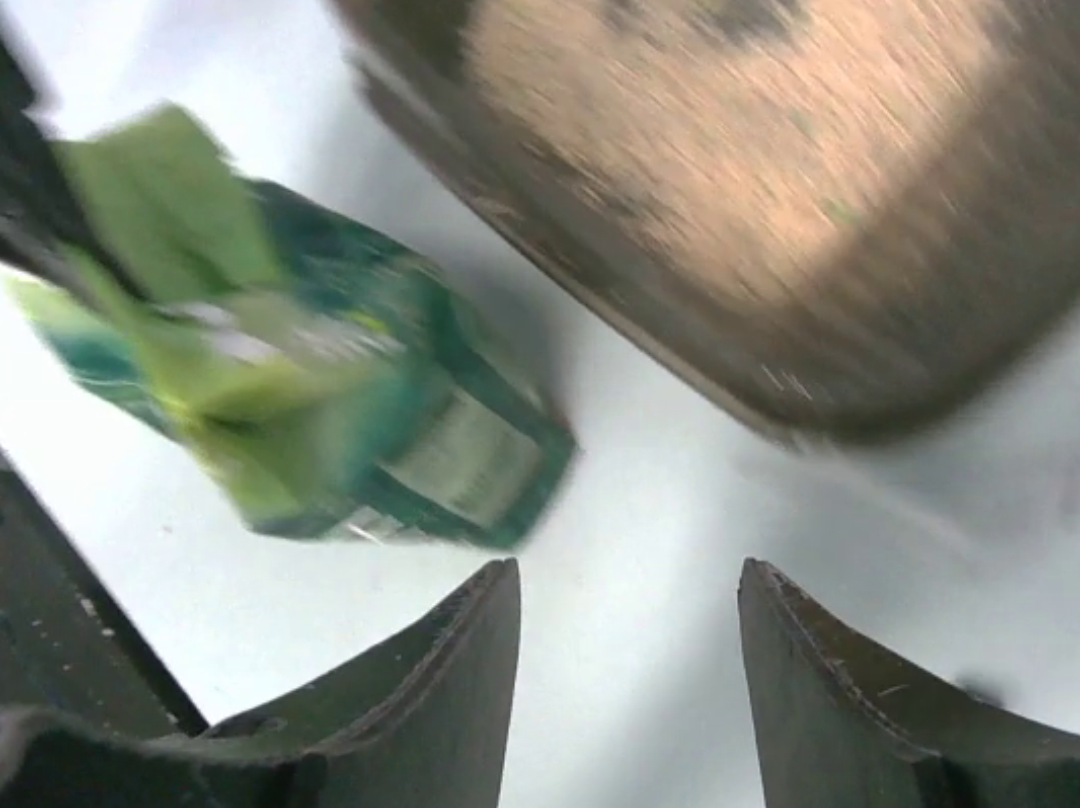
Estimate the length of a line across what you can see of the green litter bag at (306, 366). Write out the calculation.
True span ≈ 22.0 cm
Edge pixels: (59, 158), (516, 543)
Apparent span = √((516 - 59)² + (543 - 158)²) = 598 px
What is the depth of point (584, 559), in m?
0.372
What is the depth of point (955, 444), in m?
0.316
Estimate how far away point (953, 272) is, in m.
0.253
